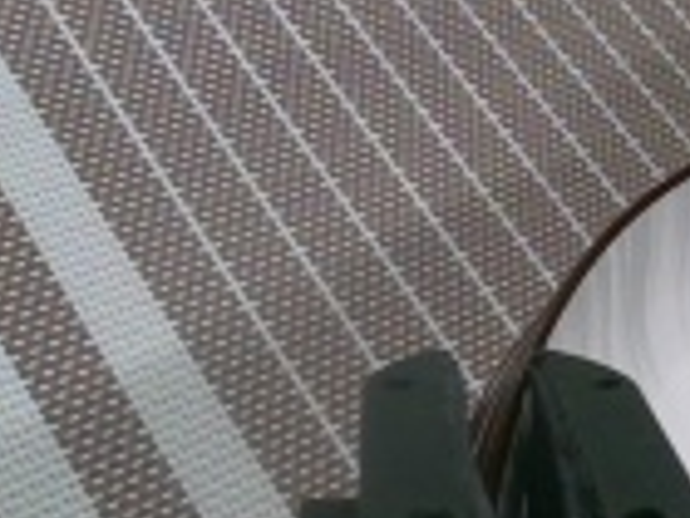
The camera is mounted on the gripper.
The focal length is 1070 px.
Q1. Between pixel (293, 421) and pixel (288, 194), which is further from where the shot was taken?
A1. Pixel (288, 194).

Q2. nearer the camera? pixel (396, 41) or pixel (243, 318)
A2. Pixel (243, 318).

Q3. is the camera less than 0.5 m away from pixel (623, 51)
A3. Yes.

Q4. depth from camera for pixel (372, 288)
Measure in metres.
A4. 0.171 m.

